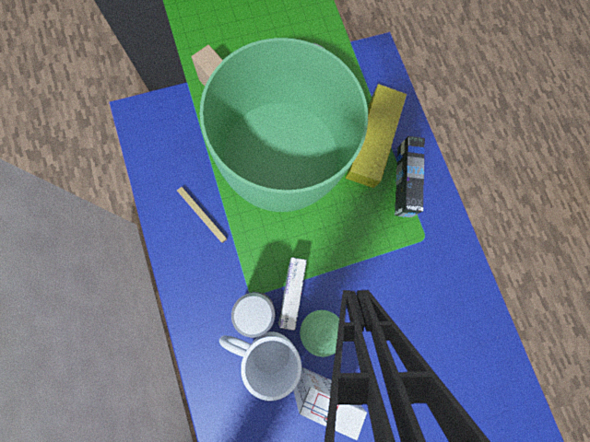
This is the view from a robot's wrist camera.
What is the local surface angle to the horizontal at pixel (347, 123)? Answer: ~87°
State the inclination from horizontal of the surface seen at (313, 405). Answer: ~0°
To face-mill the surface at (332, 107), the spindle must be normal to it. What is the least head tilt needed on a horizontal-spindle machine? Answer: ~5°
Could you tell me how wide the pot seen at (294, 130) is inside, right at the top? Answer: ~21.3 centimetres
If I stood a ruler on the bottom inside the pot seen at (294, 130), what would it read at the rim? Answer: ~14.8 centimetres
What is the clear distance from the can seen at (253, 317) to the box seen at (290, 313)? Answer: ~1.2 centimetres
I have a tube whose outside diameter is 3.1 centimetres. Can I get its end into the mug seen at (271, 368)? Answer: yes
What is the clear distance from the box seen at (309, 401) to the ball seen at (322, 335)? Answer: ~2.8 centimetres
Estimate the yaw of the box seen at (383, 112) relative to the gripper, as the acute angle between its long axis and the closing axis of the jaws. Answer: ~70°
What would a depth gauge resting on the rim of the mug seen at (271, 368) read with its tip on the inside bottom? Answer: ~9.8 centimetres
